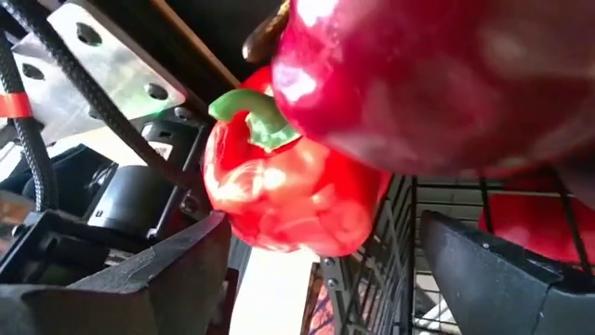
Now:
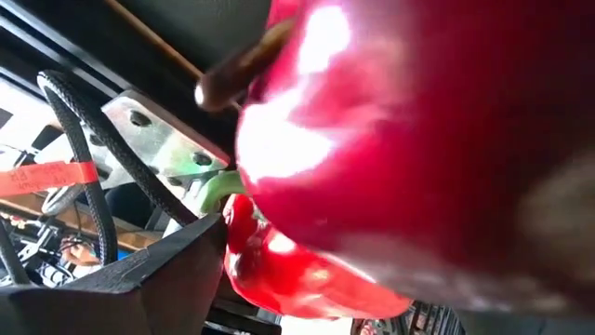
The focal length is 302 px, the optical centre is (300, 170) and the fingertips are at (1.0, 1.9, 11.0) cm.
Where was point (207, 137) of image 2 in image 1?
[161, 63]
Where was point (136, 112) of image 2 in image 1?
[84, 25]
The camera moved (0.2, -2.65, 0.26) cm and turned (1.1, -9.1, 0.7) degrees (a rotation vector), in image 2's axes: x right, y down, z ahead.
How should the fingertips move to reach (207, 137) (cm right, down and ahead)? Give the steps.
Same point in image 1: (161, 63)
Lens distortion: small
With the camera's turn undone = (161, 63) rotated by (-1.1, 9.1, -0.7) degrees = (215, 77)
Shift in y = 77 − 137 = -60 px
Pixels from centre = 77 − 170 = -93 px
Depth = (focal length × move down − pixels from centre × move ahead) / shift = (302 × (-2.65) − (-93) × 0.26) / (-60) = (-800.3 − (-24.18)) / (-60) = -776.12 / (-60) = 12.9 cm
Right of the camera = (x − centre x) × depth / focal length = (207 − 300) × 12.9 / 302 = -4.0 cm
Down from the camera = (y − centre y) × depth / focal length = (137 − 170) × 12.9 / 302 = -1.4 cm
From the fingertips = (right, down, depth) − fingertips = (-4.0, -1.4, 12.9) − (1.0, 1.9, 11.0) = (-5.0, -3.3, 1.9) cm
Between the fingers? no
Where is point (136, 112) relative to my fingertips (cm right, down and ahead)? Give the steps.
Same point in image 1: (84, 25)
Lens distortion: small
With the camera's turn undone = (84, 25) rotated by (-1.1, 9.1, -0.7) degrees = (150, 47)
Shift in y = 47 − 112 = -65 px
Pixels from centre = 47 − 170 = -123 px
Depth = (focal length × move down − pixels from centre × move ahead) / shift = (302 × (-2.65) − (-123) × 0.26) / (-65) = (-800.3 − (-31.98)) / (-65) = -768.32 / (-65) = 11.8 cm
Right of the camera = (x − centre x) × depth / focal length = (136 − 300) × 11.8 / 302 = -6.4 cm
Down from the camera = (y − centre y) × depth / focal length = (112 − 170) × 11.8 / 302 = -2.3 cm
From the fingertips = (right, down, depth) − fingertips = (-6.4, -2.3, 11.8) − (1.0, 1.9, 11.0) = (-7.4, -4.2, 0.8) cm
Between the fingers? no
